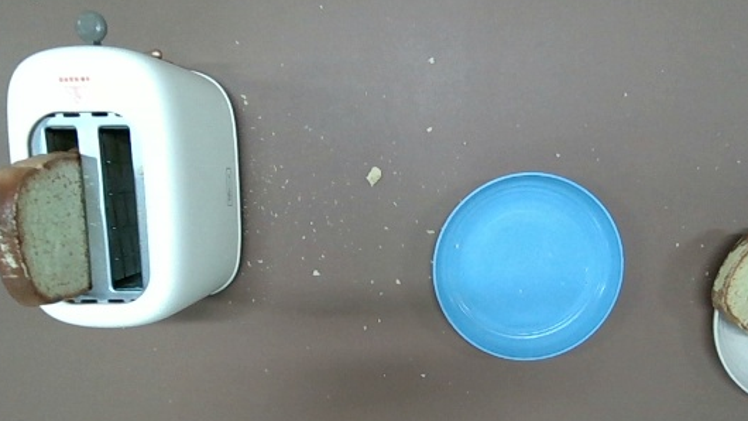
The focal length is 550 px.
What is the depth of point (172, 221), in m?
0.430
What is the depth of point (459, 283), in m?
0.585
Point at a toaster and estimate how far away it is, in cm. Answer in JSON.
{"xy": [148, 123], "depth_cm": 41.5}
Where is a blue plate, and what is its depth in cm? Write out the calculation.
Pixel: (528, 257)
Edge pixels: (433, 266), (623, 266)
Apparent span = 623 - 433 = 190 px
Physical span: about 19.7 cm
Distance = focal length * physical span / apparent span = 550 * 19.7 / 190 = 57.0 cm
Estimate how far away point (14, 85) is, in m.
0.410
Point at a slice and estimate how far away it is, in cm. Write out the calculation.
Pixel: (35, 195)
Edge pixels: (31, 156), (43, 303)
Apparent span = sqrt((43 - 31)^2 + (303 - 156)^2) = 147 px
Physical span: about 10.3 cm
Distance = focal length * physical span / apparent span = 550 * 10.3 / 147 = 38.5 cm
